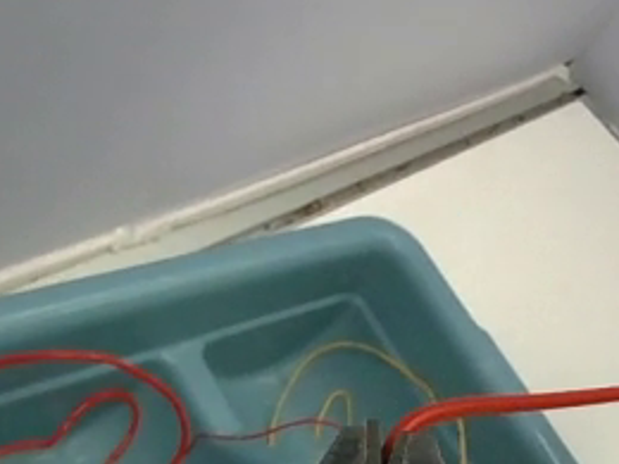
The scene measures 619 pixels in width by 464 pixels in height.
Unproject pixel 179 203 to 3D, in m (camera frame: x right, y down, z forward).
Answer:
(-0.076, -0.015, 0.576)

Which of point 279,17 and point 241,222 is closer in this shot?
point 279,17

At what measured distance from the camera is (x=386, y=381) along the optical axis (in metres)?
0.502

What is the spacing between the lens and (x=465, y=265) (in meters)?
0.651

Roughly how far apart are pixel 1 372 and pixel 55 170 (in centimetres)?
11.7

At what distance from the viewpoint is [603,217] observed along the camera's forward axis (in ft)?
2.517

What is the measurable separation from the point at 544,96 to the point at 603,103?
11.3 centimetres

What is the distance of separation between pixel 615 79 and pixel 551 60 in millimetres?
86

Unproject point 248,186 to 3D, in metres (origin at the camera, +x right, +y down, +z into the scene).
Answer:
(-0.037, -0.027, 0.613)

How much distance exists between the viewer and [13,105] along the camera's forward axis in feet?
1.321

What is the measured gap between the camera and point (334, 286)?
19.44 inches

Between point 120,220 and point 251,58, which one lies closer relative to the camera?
point 251,58

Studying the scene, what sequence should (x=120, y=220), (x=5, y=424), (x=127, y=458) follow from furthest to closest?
(x=120, y=220) → (x=127, y=458) → (x=5, y=424)

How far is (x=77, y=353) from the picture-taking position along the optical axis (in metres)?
0.395

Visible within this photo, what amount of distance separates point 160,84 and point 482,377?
0.211m

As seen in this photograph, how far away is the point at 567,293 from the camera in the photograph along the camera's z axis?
683 mm

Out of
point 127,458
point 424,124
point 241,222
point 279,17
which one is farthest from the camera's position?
point 424,124

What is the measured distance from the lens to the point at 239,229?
1.938 ft

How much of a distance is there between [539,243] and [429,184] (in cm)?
9.8

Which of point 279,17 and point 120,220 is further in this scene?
point 120,220

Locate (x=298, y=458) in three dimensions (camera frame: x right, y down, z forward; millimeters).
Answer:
(-5, 118, 482)

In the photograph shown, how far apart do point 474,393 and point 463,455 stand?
3.3 centimetres

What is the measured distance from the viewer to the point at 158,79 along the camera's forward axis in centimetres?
45.9
